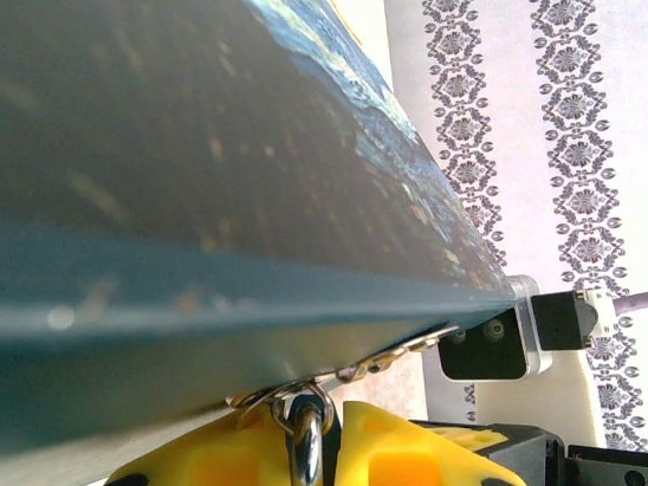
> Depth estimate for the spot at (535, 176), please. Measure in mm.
603
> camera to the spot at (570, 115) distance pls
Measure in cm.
58.8
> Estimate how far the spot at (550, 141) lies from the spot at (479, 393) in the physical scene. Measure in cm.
48.6
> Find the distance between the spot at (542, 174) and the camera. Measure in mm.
599
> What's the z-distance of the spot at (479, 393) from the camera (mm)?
208
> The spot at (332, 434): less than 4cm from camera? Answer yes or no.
No
